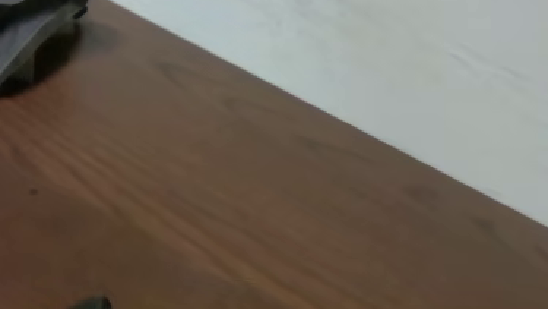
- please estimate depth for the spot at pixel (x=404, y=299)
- 37.4 cm
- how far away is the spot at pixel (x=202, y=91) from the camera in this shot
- 57.6 cm
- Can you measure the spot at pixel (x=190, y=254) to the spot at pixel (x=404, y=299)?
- 17.3 cm
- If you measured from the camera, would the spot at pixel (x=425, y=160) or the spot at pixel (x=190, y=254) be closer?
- The spot at pixel (x=190, y=254)
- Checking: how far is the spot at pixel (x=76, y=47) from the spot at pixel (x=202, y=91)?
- 14.1 cm
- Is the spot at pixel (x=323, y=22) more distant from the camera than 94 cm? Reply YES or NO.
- NO
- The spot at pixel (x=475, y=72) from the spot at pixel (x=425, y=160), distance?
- 13.1 cm
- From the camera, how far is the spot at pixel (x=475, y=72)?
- 54.6 cm
